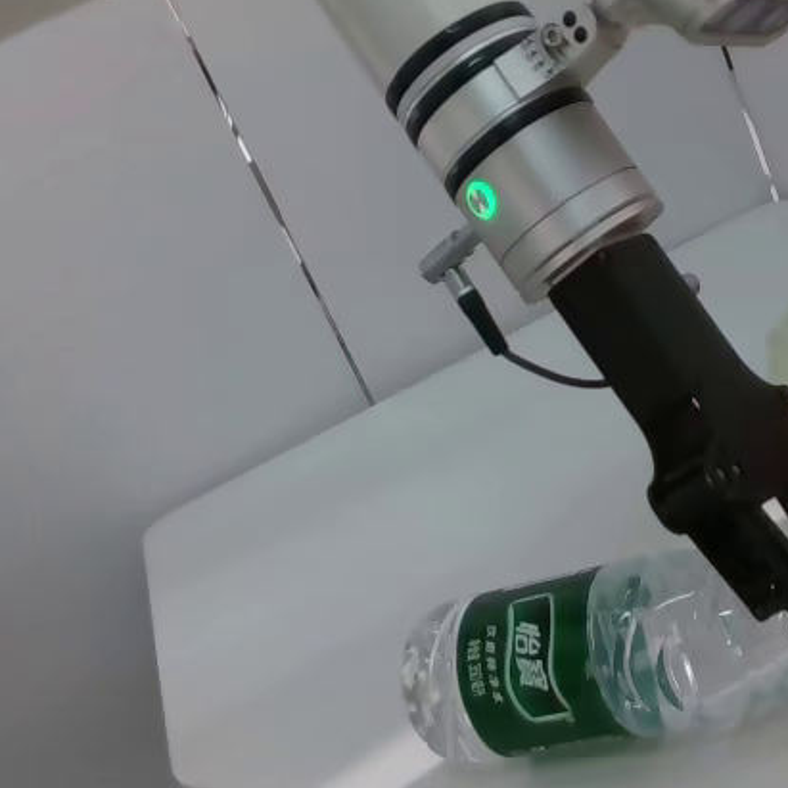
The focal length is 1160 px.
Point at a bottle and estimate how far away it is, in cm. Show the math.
Position in the image: (647, 647)
Endpoints: (588, 572), (622, 736)
Size in pixels = sqrt((622 - 588)^2 + (736 - 572)^2) = 167 px
True size ≈ 5.4 cm
Depth = focal length * true size / size in pixels = 1160 * 5.4 / 167 = 37.5 cm
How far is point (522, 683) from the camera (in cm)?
39.6
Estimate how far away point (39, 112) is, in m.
0.834
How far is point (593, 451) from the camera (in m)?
0.675
